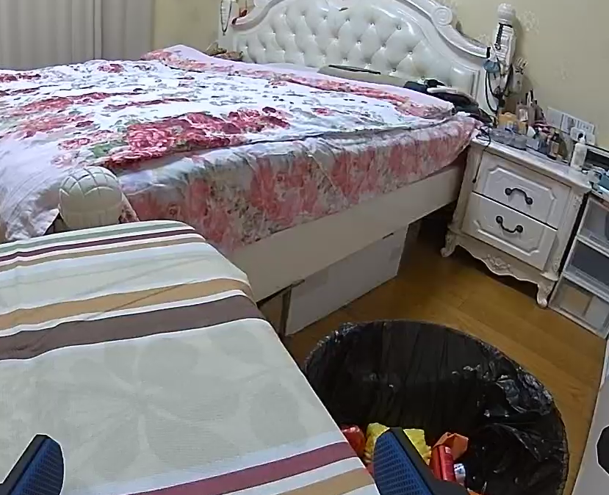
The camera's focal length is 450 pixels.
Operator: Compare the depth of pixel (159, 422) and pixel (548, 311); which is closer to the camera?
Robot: pixel (159, 422)
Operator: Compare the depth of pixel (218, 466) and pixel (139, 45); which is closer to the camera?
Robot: pixel (218, 466)
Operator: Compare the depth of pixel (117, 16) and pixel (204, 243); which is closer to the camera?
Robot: pixel (204, 243)
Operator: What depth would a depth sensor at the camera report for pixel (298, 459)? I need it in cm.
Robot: 22.4
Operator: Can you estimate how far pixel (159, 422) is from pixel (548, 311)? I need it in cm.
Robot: 186.2
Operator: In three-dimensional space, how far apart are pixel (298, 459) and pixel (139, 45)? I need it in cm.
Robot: 336.5
